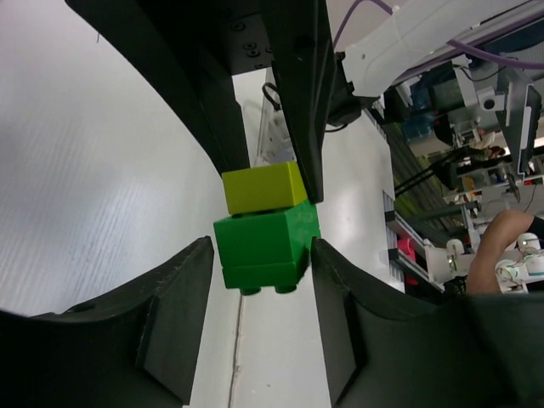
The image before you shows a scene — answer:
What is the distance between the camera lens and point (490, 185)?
3.894 metres

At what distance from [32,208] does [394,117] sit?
164.3 centimetres

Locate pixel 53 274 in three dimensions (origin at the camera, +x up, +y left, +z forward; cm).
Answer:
(-5.3, 16.7, 24.9)

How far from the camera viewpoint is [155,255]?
0.322 metres

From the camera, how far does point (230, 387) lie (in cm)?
35.6

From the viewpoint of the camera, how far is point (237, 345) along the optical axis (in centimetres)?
37.5

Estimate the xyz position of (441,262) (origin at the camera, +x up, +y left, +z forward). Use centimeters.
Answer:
(-18.3, -52.5, 104.5)

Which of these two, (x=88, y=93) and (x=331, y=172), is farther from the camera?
(x=331, y=172)

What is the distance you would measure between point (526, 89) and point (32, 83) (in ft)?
2.616

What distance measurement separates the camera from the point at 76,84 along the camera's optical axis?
297mm

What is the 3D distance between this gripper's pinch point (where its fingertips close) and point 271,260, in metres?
0.019

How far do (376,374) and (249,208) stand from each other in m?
0.096

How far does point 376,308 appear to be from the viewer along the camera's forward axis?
0.233 ft

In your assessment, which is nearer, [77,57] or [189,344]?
[189,344]

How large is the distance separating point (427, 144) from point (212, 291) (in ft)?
16.966

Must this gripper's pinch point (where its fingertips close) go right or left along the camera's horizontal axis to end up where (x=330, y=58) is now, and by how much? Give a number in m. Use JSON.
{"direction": "right", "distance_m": 0.036}

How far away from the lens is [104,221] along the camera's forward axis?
0.289m

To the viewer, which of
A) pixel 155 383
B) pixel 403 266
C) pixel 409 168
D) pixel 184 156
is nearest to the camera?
pixel 155 383

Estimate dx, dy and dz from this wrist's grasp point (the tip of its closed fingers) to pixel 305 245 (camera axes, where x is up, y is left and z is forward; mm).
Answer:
(0, -20, 2)

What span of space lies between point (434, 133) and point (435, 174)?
1.649 m

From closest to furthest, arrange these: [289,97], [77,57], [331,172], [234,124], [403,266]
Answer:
[289,97] < [234,124] < [77,57] < [331,172] < [403,266]

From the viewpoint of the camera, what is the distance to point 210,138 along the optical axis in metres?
0.152

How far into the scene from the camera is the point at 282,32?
4.65 inches

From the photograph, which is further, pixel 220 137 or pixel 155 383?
pixel 220 137

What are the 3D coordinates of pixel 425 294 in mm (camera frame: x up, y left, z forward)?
(-281, -468, 1032)

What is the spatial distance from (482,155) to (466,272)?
3.704 meters

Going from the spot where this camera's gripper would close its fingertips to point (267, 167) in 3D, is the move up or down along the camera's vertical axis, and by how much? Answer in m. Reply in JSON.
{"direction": "up", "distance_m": 0.035}
